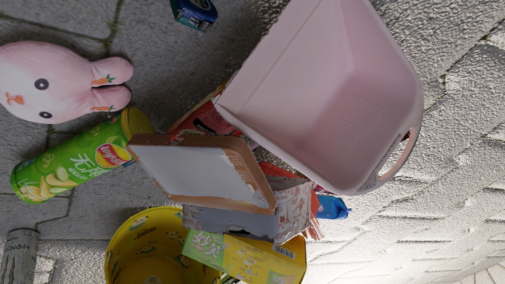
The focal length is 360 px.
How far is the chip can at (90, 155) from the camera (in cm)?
53.9
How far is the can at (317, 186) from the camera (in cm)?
77.3
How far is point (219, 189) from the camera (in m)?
0.456
